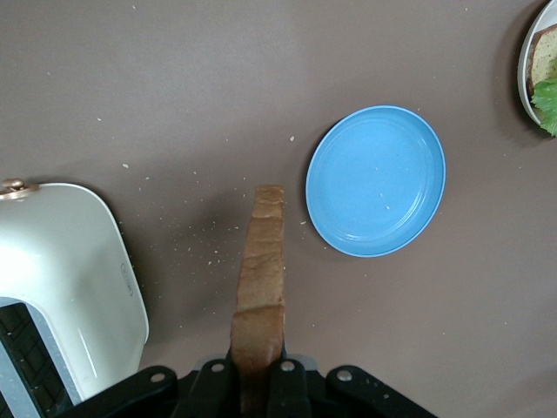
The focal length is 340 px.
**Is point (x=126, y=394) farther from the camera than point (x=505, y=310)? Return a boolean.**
False

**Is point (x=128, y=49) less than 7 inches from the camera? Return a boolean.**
False

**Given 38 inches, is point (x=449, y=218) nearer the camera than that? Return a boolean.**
True

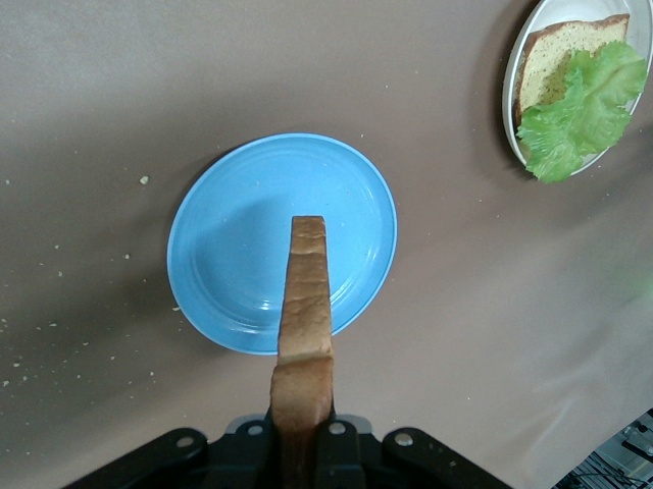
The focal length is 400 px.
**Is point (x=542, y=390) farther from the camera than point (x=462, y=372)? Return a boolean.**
True

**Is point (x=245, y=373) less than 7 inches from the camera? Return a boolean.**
False

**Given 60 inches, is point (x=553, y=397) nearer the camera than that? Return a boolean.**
True

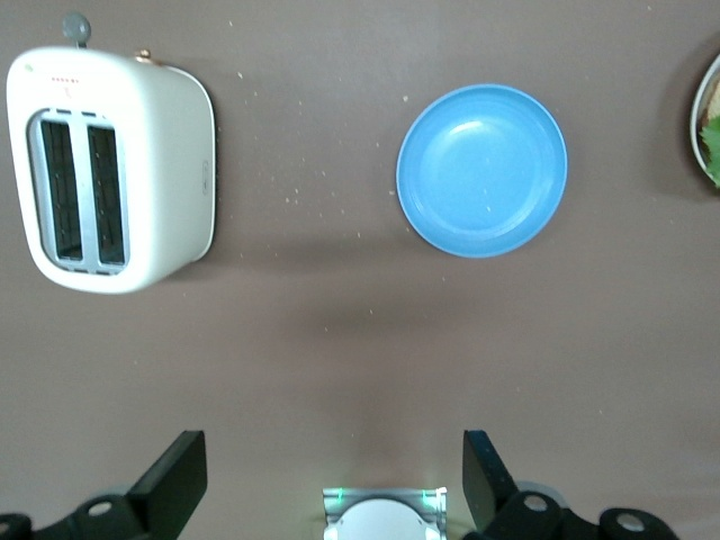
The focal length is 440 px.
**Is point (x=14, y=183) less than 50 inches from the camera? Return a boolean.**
True

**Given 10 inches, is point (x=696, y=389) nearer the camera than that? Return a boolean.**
False

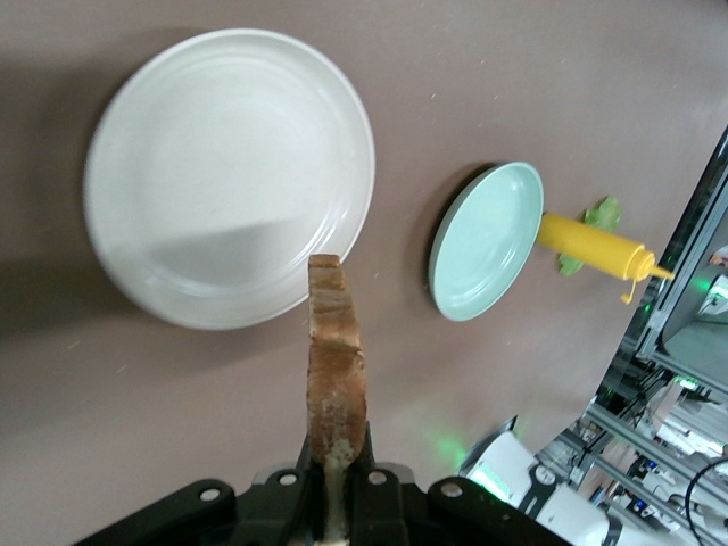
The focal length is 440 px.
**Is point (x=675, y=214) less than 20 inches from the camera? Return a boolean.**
False

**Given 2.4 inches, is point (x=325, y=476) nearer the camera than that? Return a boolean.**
False

